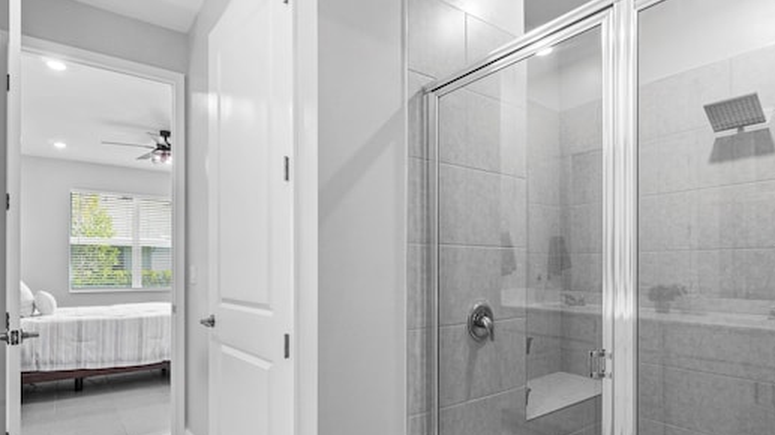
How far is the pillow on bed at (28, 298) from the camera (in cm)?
441.4
